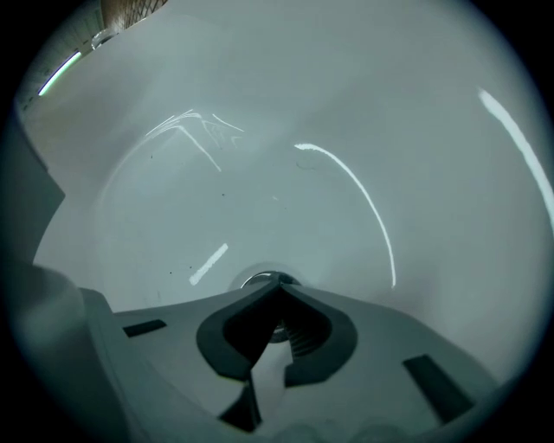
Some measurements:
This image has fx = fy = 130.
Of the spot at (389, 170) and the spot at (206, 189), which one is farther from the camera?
spot at (206, 189)
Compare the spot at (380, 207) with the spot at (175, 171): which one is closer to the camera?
spot at (380, 207)
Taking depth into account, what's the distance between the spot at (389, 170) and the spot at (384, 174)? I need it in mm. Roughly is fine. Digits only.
9
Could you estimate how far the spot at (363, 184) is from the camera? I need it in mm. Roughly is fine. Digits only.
128
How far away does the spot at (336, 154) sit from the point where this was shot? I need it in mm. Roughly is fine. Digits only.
140
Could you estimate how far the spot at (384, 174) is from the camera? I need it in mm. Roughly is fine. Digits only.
119
